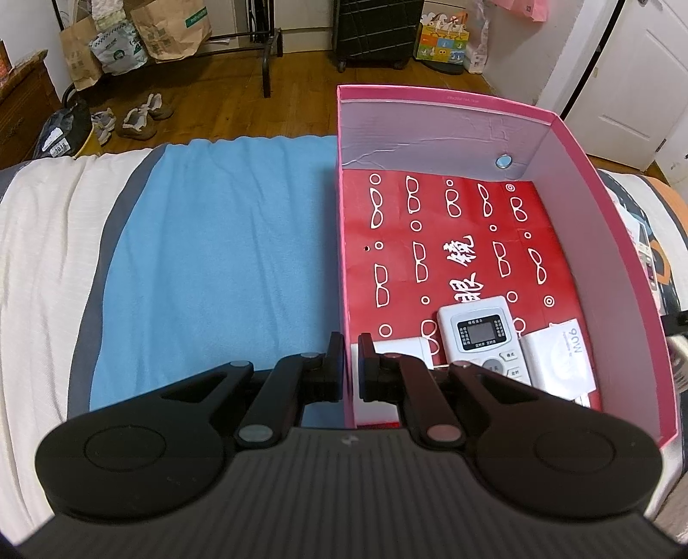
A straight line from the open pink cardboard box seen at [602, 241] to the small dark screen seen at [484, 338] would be 12 cm long.
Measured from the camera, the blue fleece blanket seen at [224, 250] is 27 cm away.
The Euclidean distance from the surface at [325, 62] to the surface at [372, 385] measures 148 cm.
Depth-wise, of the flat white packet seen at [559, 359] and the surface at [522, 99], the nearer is the flat white packet seen at [559, 359].
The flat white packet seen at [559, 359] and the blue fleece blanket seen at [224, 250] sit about 28 cm from each other.
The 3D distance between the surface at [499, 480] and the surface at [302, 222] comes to 26 cm.
